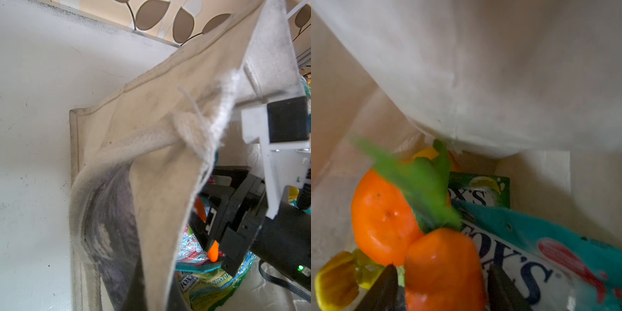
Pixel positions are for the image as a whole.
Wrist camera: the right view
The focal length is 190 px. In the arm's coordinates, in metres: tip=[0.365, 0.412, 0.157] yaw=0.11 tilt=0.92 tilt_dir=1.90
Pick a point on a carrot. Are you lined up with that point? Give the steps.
Carrot: pixel (444, 295)
Going straight down, the gripper lands at: (441, 275)
Error right in the picture ≈ 0.005 m
Error up in the picture ≈ -0.007 m
Picture right, in the arm's axes = (cos(yaw), sin(yaw)) = (cos(0.11), sin(0.11)) = (0.994, 0.110)
Picture up, in the arm's axes = (-sin(yaw), cos(yaw)) = (-0.110, 0.994)
Move = error right * picture right + error up * picture up = 0.005 * (0.994, 0.110) + (-0.007) * (-0.110, 0.994) = (0.006, -0.006) m
Goal = tip + move = (0.365, 0.412) + (0.006, -0.006) = (0.371, 0.406) m
Length of the move = sqrt(0.006^2 + (-0.006)^2) = 0.008 m
Lined up (within 0.02 m)? 0.008 < 0.02, so yes
